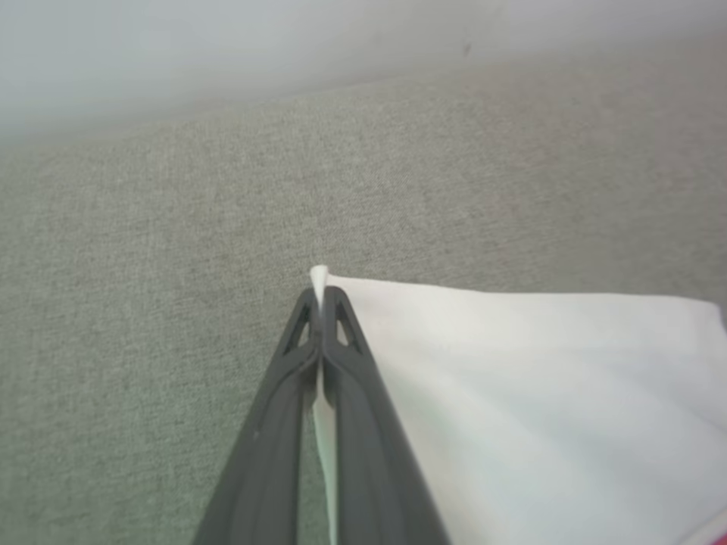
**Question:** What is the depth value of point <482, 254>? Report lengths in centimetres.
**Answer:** 14.6 centimetres

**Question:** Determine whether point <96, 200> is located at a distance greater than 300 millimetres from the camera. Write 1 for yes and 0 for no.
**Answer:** 0

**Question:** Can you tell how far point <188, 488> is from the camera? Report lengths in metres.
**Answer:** 0.098 metres

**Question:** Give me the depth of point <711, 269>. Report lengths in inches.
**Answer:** 6.1 inches

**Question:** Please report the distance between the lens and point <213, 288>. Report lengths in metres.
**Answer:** 0.126 metres

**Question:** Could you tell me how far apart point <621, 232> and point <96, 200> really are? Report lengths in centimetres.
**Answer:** 21.5 centimetres

